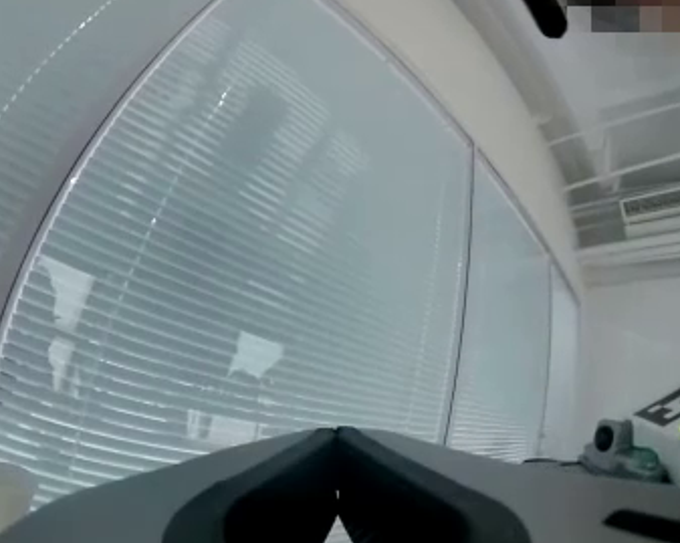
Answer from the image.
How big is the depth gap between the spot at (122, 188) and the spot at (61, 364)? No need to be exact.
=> 10 cm
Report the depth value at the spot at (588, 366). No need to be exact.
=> 239 cm
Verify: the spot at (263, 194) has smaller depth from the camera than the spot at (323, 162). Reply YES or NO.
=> YES
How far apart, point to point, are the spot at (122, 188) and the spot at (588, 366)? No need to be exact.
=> 355 cm
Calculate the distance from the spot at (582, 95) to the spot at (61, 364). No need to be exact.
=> 317 cm
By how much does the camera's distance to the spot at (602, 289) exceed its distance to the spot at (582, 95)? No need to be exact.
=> 74 cm
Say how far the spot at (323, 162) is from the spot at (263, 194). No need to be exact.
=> 20 cm
